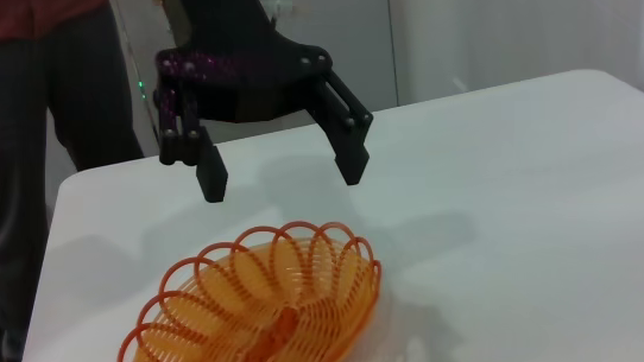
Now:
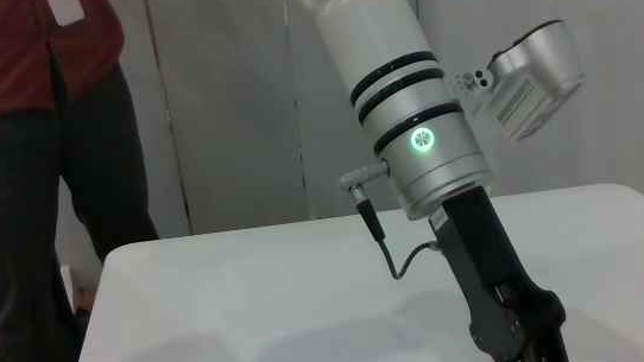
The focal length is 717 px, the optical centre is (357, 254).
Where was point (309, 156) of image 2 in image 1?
hidden
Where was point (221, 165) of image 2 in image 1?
hidden
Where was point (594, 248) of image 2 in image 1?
[568, 138]
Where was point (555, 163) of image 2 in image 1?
[529, 55]
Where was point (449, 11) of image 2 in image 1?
out of view
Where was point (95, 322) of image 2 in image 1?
[53, 252]
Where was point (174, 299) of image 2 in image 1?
[134, 224]
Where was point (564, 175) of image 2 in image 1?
[539, 67]
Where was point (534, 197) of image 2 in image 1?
[505, 91]
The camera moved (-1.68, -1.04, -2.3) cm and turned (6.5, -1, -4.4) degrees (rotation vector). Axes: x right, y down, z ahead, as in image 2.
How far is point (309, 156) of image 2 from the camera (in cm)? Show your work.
Match in image 1: hidden, so can't triangulate
Estimated depth: about 198.7 cm
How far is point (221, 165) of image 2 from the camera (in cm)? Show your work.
Match in image 1: hidden, so can't triangulate
Estimated depth: about 196.0 cm
